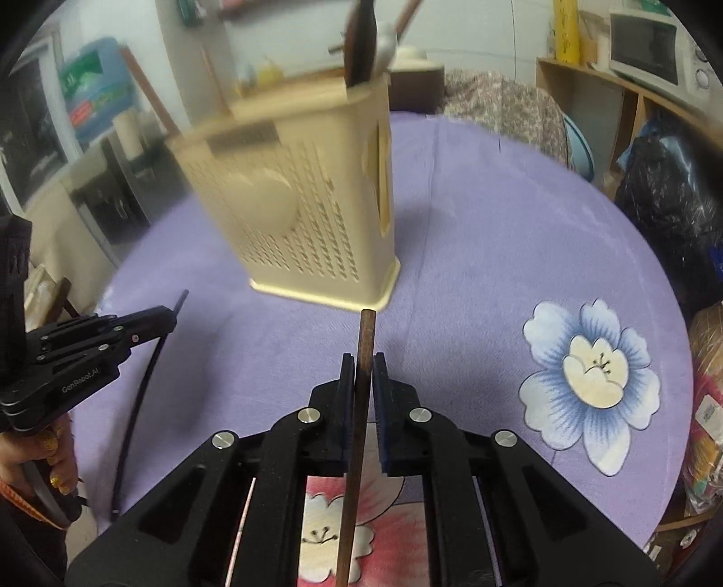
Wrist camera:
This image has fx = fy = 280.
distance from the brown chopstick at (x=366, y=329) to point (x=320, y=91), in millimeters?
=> 113 millimeters.
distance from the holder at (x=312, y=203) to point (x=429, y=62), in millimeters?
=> 652 millimeters.
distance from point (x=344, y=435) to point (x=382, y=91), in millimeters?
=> 161 millimeters.
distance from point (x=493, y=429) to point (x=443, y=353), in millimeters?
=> 62 millimeters.
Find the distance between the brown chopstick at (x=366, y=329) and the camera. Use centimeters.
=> 13.6 centimeters.
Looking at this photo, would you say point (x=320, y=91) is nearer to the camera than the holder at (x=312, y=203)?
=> Yes.
